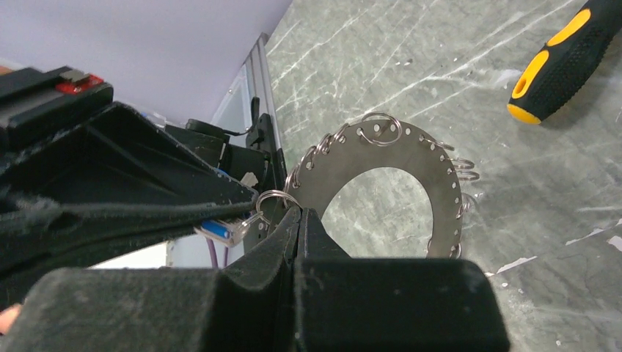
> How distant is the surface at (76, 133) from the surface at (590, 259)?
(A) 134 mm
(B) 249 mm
B
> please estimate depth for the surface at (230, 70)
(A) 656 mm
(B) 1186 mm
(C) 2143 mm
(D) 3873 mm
A
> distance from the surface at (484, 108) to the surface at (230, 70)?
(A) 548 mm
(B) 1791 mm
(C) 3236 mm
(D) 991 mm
A
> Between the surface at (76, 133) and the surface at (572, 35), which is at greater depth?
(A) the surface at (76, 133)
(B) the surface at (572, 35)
B
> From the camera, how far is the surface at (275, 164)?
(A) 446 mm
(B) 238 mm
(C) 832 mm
A
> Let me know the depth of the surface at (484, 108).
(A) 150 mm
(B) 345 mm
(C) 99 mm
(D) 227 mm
D
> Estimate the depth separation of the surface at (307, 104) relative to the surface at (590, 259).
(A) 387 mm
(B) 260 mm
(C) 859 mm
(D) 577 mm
B
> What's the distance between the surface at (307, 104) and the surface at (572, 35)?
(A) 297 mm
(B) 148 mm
A
